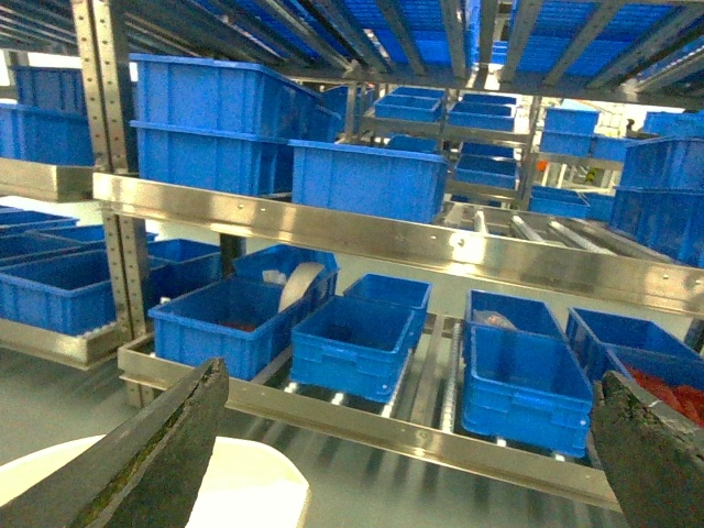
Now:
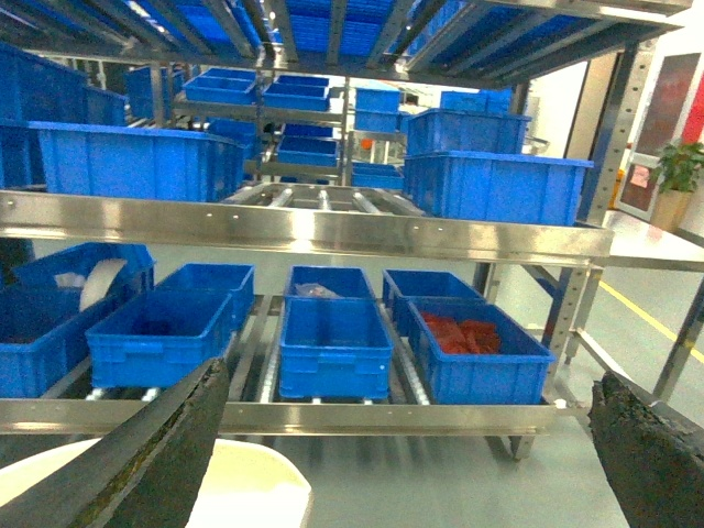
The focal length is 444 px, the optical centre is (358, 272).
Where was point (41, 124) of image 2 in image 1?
[298, 142]
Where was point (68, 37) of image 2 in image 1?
[304, 63]
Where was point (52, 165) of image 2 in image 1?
[300, 179]
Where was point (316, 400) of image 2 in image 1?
[501, 442]
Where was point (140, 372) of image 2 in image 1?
[333, 375]
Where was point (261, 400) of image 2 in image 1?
[442, 429]
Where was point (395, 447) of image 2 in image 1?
[573, 512]
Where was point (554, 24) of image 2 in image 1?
out of view
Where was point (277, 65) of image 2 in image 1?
[487, 85]
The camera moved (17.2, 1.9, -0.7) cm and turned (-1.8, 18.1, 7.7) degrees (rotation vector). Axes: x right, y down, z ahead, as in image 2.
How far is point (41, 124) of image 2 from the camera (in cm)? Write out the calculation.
Match in image 1: (298, 142)
Lens distortion: small
Without the rotation = (298, 142) rotated by (1.8, -18.1, -7.7) degrees = (121, 132)
Shift in x = 121 - 41 = 80 px
Pixels from centre = 121 - 358 = -237 px
Depth = (focal length · move right - pixels from centre · move ahead) / shift = (444 · 17.2 - (-237) · (-0.7)) / 80 = (7636.8 - 165.9) / 80 = 7470.9 / 80 = 93.4 cm
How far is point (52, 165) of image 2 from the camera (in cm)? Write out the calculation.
Match in image 1: (300, 179)
Lens distortion: small
Without the rotation = (300, 179) rotated by (1.8, -18.1, -7.7) degrees = (130, 174)
Shift in x = 130 - 52 = 78 px
Pixels from centre = 130 - 358 = -228 px
Depth = (focal length · move right - pixels from centre · move ahead) / shift = (444 · 17.2 - (-228) · (-0.7)) / 78 = (7636.8 - 159.6) / 78 = 7477.2 / 78 = 95.9 cm
